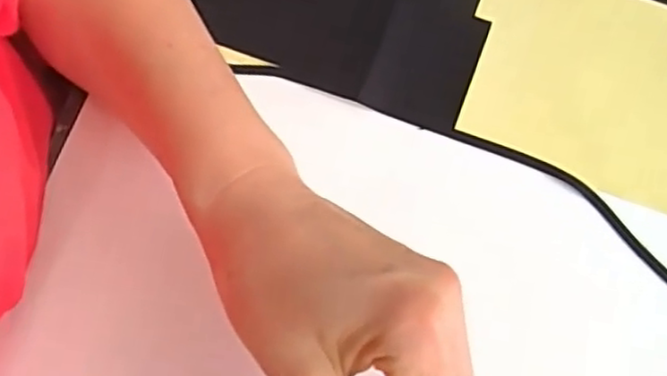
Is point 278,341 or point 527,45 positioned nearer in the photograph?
point 278,341

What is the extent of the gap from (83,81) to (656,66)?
281mm

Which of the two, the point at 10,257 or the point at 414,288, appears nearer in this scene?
the point at 414,288

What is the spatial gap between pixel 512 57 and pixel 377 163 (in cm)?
8.7

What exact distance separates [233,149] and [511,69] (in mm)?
158

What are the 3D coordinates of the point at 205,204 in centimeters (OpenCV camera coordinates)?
(-4.6, 0.6, 24.7)

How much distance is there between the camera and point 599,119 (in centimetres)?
32.9

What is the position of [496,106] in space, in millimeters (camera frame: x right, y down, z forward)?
(81, -41, 331)

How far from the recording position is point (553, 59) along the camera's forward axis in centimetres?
33.7

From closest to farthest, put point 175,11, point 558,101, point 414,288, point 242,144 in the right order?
point 414,288 < point 242,144 < point 175,11 < point 558,101

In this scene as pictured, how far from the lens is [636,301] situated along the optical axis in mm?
317

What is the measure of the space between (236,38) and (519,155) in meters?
0.152

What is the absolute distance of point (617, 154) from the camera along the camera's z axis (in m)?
0.324

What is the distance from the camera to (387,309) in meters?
0.212

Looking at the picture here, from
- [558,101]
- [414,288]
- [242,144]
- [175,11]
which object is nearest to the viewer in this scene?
[414,288]

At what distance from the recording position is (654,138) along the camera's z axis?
0.327 m

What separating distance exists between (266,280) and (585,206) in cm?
17.1

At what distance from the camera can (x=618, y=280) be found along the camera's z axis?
0.319 meters

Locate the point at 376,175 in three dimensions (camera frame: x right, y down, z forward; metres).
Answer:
(0.022, -0.006, 0.344)

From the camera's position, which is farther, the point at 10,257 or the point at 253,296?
the point at 10,257

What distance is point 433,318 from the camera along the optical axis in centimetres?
21.2

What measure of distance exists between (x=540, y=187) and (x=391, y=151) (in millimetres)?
75

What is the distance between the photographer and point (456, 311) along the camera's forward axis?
225mm
